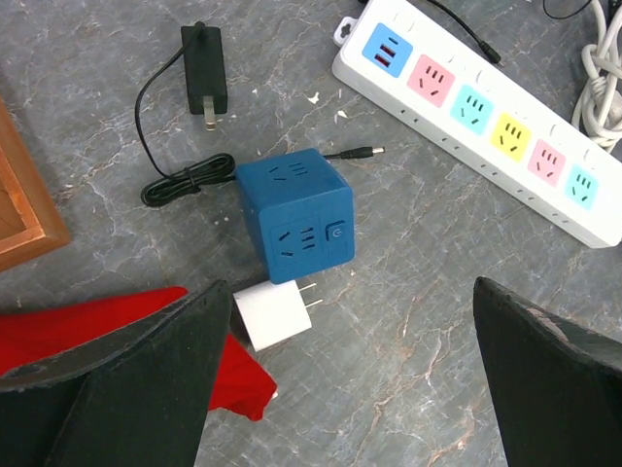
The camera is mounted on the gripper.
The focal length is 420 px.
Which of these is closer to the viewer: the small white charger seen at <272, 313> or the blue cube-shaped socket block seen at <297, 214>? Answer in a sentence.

The nearer to the camera, of the small white charger seen at <272, 313> and the blue cube-shaped socket block seen at <297, 214>, is the blue cube-shaped socket block.

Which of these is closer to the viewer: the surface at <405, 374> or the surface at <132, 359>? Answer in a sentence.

The nearer to the camera, of the surface at <405, 374> and the surface at <132, 359>, is the surface at <132, 359>.

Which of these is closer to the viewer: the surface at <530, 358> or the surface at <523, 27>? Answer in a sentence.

The nearer to the camera, of the surface at <530, 358> and the surface at <523, 27>, is the surface at <530, 358>.

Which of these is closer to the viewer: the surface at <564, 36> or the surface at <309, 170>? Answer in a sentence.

The nearer to the camera, of the surface at <564, 36> and the surface at <309, 170>, is the surface at <309, 170>.

